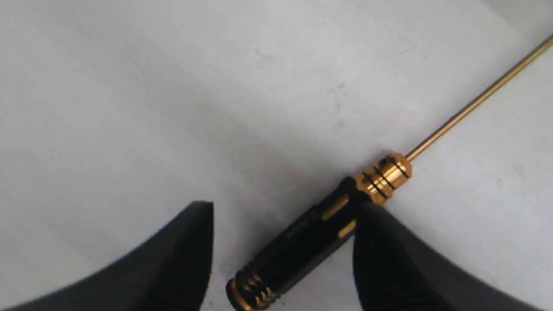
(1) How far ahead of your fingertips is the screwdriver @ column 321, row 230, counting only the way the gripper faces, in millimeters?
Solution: 20 mm
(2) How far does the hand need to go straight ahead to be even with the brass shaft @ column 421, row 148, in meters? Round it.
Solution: 0.04 m
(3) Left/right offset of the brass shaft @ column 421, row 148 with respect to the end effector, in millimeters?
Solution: 53 mm to the right
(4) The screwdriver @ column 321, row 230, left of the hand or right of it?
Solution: right
